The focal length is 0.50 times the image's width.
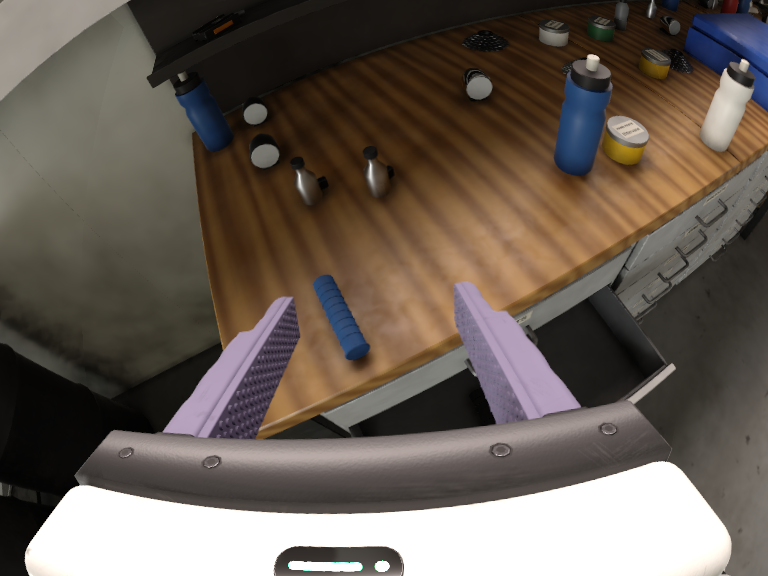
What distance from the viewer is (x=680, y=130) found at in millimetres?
590

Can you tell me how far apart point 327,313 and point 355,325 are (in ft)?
0.139

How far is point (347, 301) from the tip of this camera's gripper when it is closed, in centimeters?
31.7

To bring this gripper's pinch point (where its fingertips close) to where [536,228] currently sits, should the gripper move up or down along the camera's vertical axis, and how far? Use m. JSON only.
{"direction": "up", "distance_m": 0.099}

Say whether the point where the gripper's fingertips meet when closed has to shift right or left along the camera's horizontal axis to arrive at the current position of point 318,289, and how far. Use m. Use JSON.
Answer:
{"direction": "left", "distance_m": 0.082}

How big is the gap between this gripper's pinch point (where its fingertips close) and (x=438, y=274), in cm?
32.2

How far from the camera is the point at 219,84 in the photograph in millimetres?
792

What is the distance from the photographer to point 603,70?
0.422 m

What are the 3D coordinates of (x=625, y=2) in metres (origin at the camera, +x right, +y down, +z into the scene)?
(0.718, -0.849, 0.762)

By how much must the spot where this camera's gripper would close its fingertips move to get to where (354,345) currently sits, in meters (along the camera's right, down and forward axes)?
(-0.030, 0.056, 0.243)

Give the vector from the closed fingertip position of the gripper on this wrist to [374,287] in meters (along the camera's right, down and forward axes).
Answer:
(-0.008, -0.013, 0.318)

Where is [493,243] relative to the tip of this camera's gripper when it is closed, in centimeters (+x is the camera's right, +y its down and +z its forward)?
(16.0, -7.5, 32.0)

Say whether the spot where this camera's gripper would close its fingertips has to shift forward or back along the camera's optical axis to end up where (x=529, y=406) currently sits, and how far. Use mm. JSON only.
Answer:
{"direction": "back", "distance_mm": 112}

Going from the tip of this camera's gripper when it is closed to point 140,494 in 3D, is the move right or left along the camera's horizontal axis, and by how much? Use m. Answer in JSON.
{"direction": "left", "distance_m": 0.045}

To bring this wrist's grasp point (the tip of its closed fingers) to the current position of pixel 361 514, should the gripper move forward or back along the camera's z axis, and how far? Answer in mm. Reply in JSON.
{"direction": "back", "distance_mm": 151}

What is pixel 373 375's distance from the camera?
462 millimetres

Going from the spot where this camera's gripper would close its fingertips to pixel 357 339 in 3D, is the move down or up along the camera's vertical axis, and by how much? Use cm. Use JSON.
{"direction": "down", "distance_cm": 5.0}

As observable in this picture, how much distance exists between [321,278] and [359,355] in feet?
0.384

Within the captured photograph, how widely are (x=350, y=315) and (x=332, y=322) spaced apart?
0.96 inches

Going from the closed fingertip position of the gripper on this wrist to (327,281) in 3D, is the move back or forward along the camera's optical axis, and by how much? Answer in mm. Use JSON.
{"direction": "forward", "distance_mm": 300}
